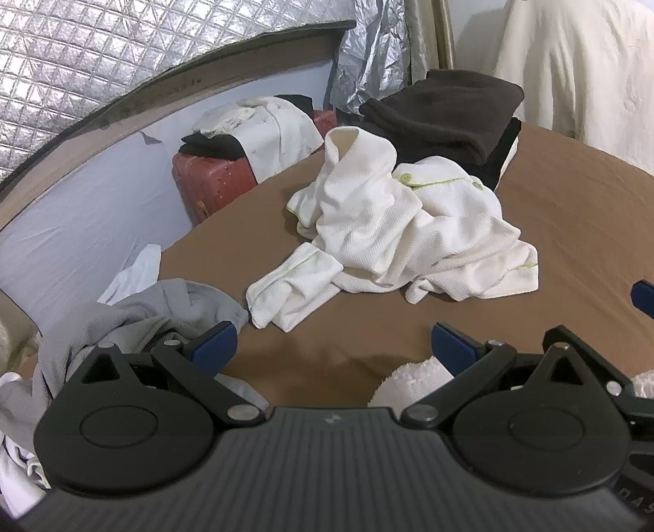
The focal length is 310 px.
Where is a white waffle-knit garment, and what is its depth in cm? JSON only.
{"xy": [423, 224], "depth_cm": 35.1}
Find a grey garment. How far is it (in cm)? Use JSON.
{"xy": [180, 309], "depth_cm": 34.7}
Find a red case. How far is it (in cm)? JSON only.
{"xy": [207, 183], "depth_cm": 61.2}
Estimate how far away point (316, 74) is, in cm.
102.6
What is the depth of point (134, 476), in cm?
3.9
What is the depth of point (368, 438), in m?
0.056
